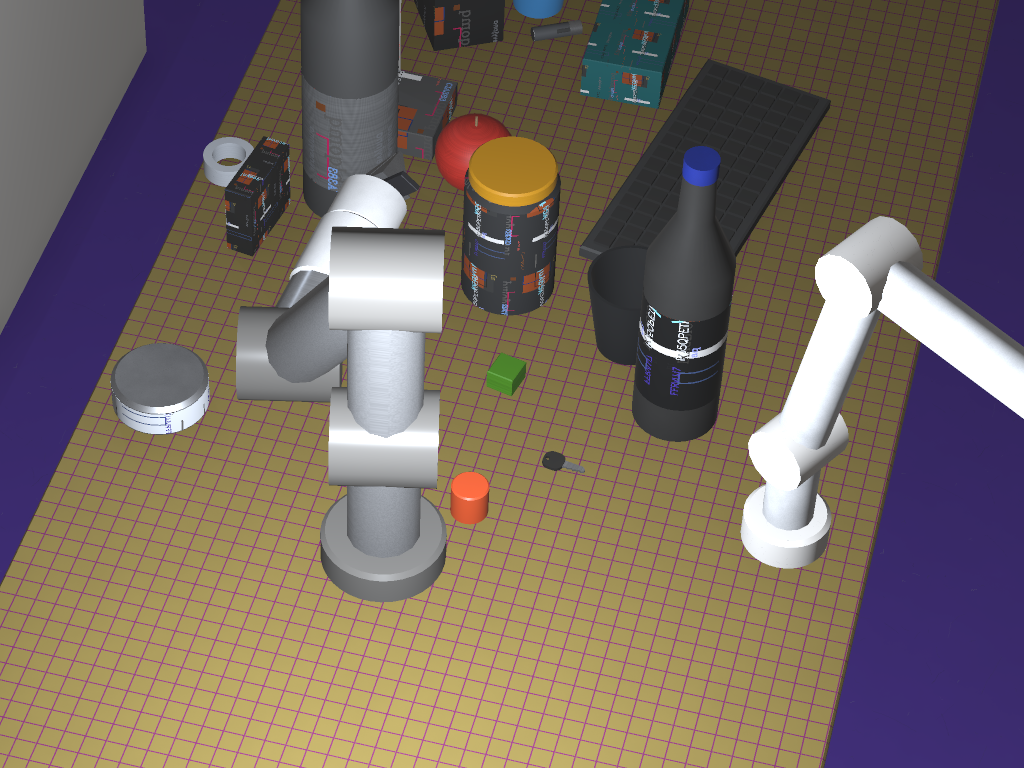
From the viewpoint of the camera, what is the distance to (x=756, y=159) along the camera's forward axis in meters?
2.975

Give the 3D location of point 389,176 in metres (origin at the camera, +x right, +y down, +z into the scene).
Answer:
(-0.108, -0.183, 2.764)

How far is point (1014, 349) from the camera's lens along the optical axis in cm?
234.7

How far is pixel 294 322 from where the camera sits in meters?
2.560

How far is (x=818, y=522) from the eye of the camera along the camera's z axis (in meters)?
2.640

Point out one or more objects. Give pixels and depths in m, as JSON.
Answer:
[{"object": "key", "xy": [559, 462], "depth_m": 2.718}]

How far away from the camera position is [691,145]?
9.793ft

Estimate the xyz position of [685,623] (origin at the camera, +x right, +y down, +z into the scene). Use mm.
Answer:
(144, 199, 2604)

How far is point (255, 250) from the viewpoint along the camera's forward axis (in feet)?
9.463

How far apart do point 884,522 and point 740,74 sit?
66.9 centimetres

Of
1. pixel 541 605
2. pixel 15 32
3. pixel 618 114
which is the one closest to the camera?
pixel 541 605

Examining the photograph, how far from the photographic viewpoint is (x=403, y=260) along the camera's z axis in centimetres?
239.7

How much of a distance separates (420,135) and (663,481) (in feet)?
1.510

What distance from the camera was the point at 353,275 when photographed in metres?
2.393

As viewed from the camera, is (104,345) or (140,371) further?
(104,345)

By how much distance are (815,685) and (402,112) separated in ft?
2.442

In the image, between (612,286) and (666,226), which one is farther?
(612,286)

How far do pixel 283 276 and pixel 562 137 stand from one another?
32.6 cm
